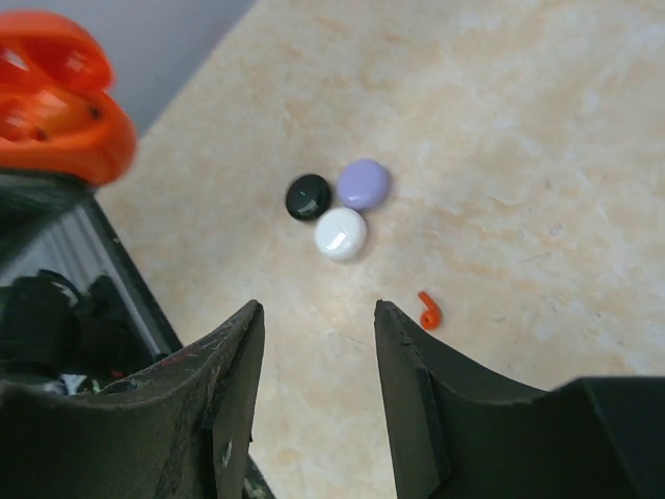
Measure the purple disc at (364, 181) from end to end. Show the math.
Actual span ≈ 4.6 cm
Edge pixels: (349, 207), (376, 164)
Span in the image = √((376 - 349)² + (207 - 164)²) = 51 px
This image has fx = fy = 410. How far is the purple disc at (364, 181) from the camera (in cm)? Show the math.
Depth = focal length × actual span / span in the image = 410 × 4.6 / 51 = 37.0 cm
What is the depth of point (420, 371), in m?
0.09
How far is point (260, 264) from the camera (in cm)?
41.7
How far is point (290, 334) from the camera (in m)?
0.38
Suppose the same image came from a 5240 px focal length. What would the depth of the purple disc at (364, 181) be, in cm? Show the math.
Depth = focal length × actual span / span in the image = 5240 × 4.6 / 51 = 472.6 cm
